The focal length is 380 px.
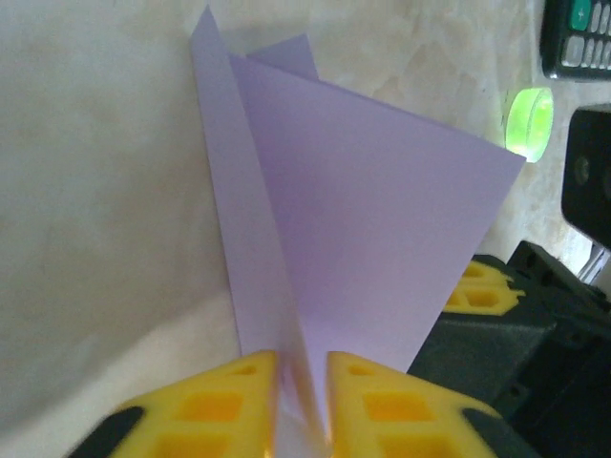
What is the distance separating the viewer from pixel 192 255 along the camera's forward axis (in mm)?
107

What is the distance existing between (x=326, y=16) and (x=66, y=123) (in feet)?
0.281

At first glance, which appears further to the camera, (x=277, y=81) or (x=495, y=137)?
(x=495, y=137)

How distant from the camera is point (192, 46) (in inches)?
3.70

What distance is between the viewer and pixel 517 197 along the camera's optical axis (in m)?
0.270

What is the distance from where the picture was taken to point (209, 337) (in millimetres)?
116

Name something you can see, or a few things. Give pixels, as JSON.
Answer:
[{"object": "folded layers", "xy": [364, 239]}]

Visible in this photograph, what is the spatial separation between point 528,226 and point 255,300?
28.2cm

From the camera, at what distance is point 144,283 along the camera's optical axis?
0.324 feet

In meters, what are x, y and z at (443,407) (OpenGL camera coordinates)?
(0.025, -0.030, -0.064)

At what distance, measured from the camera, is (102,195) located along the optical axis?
0.288 ft

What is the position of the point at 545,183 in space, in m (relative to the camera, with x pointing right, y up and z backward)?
(0.204, 0.040, -0.307)

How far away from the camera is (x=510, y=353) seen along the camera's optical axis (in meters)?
0.109

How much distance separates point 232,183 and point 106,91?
35mm

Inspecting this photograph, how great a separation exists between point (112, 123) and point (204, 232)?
0.037 metres

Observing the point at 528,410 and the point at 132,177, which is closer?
the point at 132,177

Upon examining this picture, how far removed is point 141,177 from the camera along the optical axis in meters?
0.093

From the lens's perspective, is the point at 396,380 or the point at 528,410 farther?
the point at 528,410
